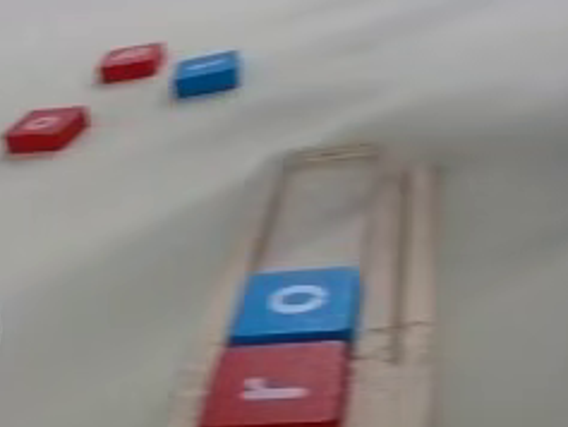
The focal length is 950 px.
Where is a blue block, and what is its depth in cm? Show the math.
Position in the image: (284, 305)
Opposite edges: (237, 307), (357, 304)
Span in the image = √((357 − 237)² + (307 − 304)²) = 120 px
Physical span ≈ 3.1 cm
Depth = focal length × physical span / span in the image = 950 × 3.1 / 120 = 24.5 cm
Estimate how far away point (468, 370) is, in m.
0.23
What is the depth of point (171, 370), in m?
0.25
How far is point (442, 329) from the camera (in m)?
0.24
